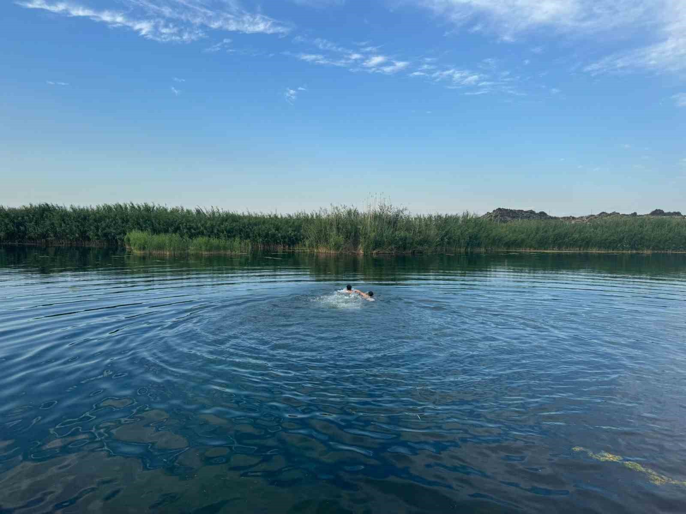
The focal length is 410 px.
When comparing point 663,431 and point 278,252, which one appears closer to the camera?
point 663,431

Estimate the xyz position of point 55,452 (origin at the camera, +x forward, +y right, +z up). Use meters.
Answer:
(5.13, -3.64, -2.48)

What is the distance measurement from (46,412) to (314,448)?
4275mm

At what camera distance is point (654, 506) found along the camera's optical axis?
4273 millimetres

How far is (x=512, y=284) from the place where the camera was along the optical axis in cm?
2103

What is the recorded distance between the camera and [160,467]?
4.86 m

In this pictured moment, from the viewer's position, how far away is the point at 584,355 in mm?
9242

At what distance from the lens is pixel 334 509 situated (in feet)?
13.7

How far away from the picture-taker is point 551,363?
863cm

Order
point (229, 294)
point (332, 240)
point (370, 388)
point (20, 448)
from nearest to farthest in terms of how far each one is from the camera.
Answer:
point (20, 448) → point (370, 388) → point (229, 294) → point (332, 240)

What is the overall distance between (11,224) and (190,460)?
6252 centimetres

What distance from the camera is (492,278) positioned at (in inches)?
933

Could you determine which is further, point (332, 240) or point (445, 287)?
point (332, 240)

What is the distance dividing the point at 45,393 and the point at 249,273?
56.5ft

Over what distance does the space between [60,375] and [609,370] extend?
424 inches

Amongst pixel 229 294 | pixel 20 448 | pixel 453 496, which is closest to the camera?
pixel 453 496

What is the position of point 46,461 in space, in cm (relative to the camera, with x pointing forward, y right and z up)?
(495, -362, -250)

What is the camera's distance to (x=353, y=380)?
294 inches

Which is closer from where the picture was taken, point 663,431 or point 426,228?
point 663,431

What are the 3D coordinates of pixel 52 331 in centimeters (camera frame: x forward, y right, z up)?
(1062, -759, -195)

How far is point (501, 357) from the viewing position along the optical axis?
29.3 ft

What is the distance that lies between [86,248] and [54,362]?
44.7 meters

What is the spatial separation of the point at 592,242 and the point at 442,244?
2330 cm
